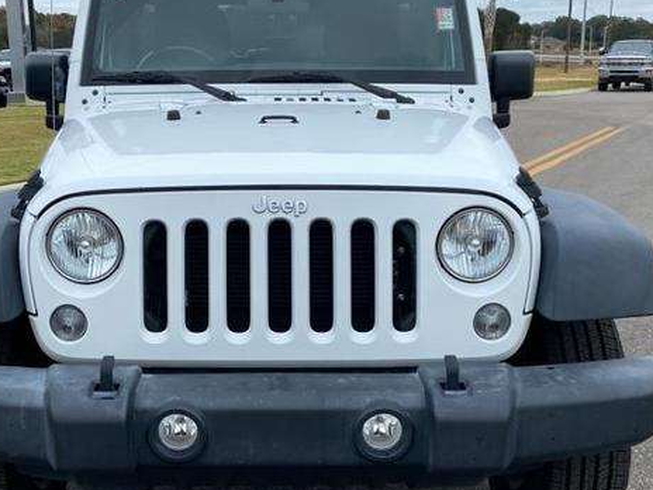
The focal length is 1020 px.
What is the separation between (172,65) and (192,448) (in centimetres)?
196

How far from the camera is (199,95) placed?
3.74 m

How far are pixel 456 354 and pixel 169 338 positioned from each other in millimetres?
734

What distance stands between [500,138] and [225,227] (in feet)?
4.06

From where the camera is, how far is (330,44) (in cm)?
397

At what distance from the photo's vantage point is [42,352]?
2841 millimetres

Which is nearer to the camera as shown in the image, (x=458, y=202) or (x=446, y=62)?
(x=458, y=202)

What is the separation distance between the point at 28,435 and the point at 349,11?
7.43 feet

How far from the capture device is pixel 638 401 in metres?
2.56

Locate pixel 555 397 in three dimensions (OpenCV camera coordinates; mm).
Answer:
(545, 365, 2472)

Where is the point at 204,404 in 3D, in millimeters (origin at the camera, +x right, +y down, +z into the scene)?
(-286, 375, 2382)

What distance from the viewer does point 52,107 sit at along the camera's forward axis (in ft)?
14.1

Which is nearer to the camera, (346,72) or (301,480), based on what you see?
(301,480)

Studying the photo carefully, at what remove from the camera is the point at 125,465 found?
7.85 feet

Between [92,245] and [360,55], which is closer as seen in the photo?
[92,245]

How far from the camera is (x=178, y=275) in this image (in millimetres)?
2547

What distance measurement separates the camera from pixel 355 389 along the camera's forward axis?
2.44 m

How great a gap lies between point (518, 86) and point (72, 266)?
218cm

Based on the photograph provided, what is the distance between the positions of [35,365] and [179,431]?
72 cm

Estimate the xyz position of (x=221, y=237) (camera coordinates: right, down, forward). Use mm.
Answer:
(-263, -19, 2558)

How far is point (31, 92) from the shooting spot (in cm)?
416
